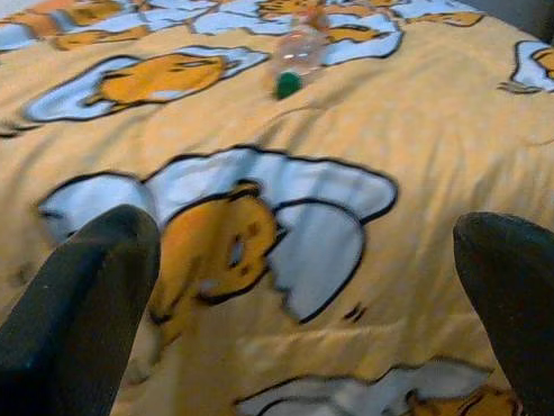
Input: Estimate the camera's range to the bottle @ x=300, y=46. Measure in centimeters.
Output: 51.8 cm
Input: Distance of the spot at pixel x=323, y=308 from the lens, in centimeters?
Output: 41.0 cm
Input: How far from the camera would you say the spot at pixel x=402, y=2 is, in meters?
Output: 0.785 m
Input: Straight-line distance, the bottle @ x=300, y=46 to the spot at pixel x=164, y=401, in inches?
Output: 15.5 in
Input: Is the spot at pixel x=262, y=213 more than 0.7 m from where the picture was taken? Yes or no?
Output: no
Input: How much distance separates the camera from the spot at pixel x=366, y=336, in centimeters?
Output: 42.1 cm
